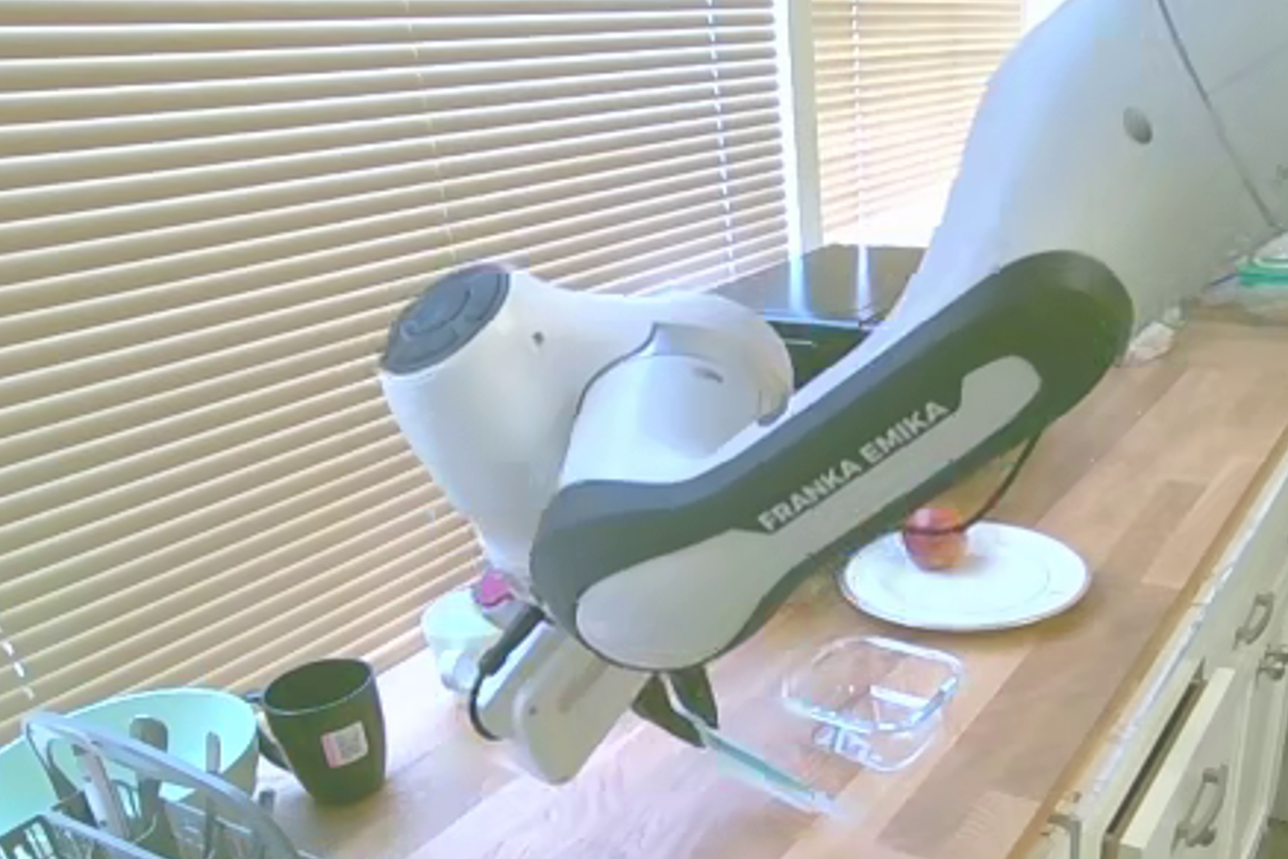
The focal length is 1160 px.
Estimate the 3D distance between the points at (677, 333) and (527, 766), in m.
0.261
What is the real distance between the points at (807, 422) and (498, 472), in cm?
17.6
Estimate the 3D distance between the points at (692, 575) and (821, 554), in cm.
5.0
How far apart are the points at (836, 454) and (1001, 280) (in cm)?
8.1
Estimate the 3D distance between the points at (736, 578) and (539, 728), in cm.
21.5
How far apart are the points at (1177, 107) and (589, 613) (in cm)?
27.4
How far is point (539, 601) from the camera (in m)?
0.591
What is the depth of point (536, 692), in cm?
60.2
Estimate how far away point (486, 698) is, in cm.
59.4
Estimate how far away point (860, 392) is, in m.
0.398
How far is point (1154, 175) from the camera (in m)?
0.370
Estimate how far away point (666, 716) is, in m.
0.714
